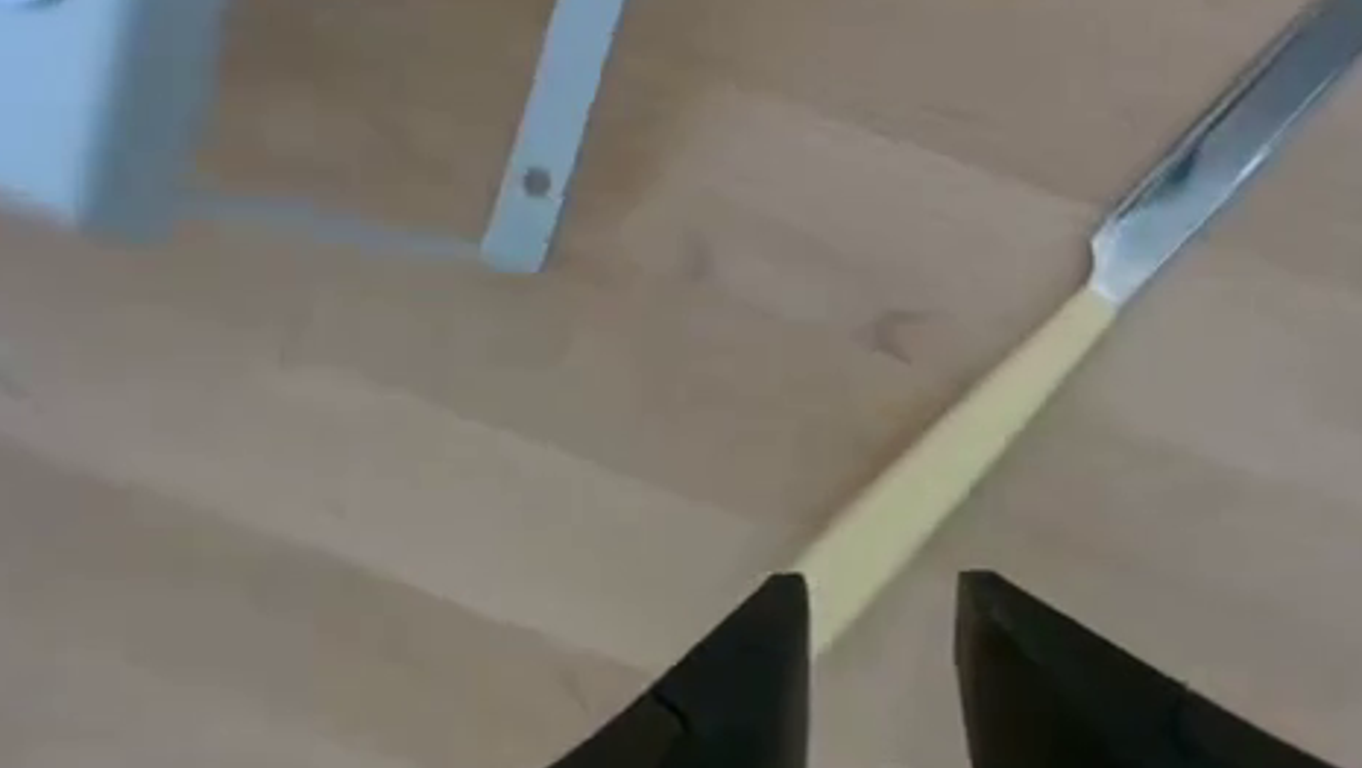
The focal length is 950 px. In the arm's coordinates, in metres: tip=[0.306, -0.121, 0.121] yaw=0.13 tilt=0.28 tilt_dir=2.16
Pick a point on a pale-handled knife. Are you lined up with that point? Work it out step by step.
Pale-handled knife: at (959, 473)
Going straight down, the gripper lands at: (896, 472)
Gap right in the picture ≈ 0.015 m
Gap up in the picture ≈ -0.001 m
Picture right, in the arm's axes = (cos(yaw), sin(yaw)) = (cos(0.13), sin(0.13)) = (0.992, 0.130)
Picture up, in the arm's axes = (-sin(yaw), cos(yaw)) = (-0.130, 0.992)
Move = gap right × picture right + gap up × picture up = 0.015 × (0.992, 0.130) + (-0.001) × (-0.130, 0.992) = (0.015, 0.001) m
New position = tip + move = (0.306, -0.121) + (0.015, 0.001) = (0.321, -0.120) m
Distance to move = √(0.015² + 0.001²) = 0.015 m
Lined up (within 0.02 m)? 0.015 < 0.02, so yes
